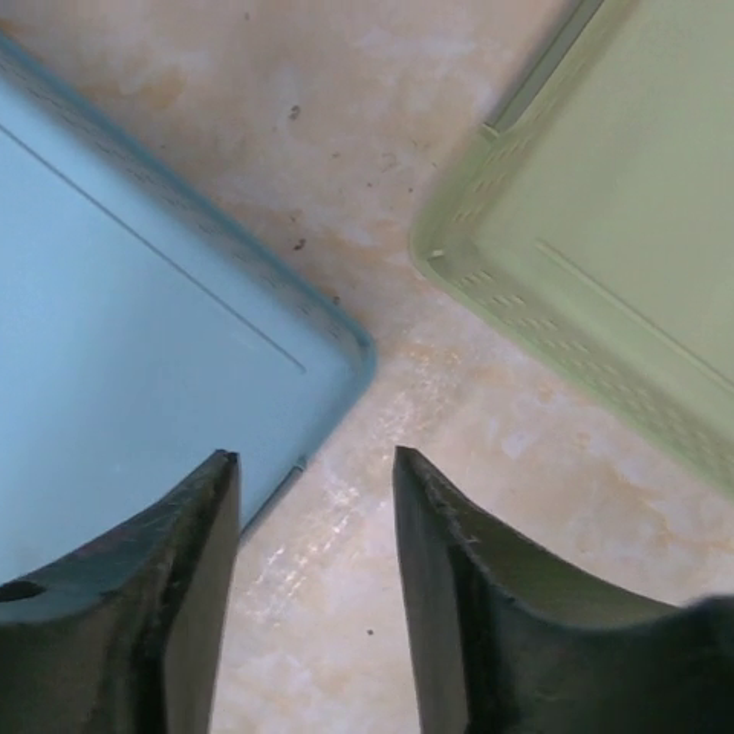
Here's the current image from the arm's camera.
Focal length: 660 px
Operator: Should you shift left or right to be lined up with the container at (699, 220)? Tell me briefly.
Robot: In the photo, the container at (699, 220) is found to the right of the gripper.
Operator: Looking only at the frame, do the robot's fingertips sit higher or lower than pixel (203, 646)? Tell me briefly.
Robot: The robot's fingertips are higher in the frame.
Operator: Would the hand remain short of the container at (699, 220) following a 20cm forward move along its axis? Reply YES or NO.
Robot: NO
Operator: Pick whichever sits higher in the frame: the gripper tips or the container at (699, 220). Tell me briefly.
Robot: The container at (699, 220) is higher in the frame.
